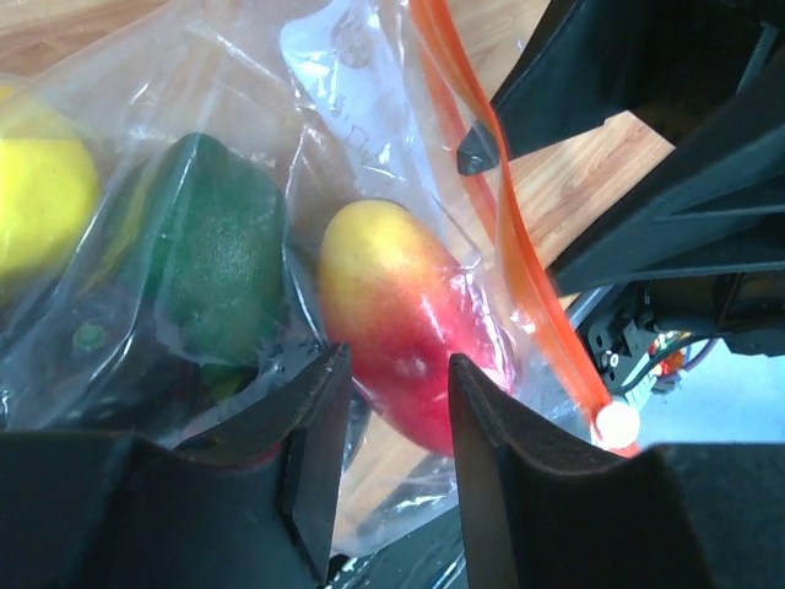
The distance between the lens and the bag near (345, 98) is 23.7cm.
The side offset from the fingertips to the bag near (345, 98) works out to 3.0cm left.
